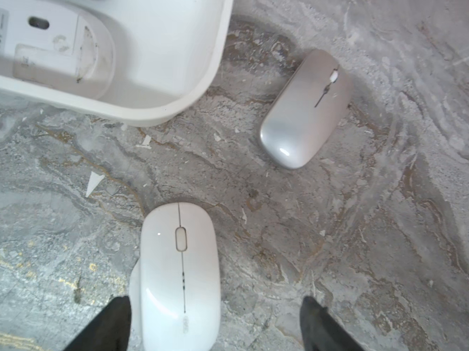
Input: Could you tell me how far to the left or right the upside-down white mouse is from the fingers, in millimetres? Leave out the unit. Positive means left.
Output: +117
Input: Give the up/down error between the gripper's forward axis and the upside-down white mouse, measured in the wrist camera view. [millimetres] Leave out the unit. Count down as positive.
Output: -93
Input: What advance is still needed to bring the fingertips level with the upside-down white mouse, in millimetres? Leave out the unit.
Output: 104
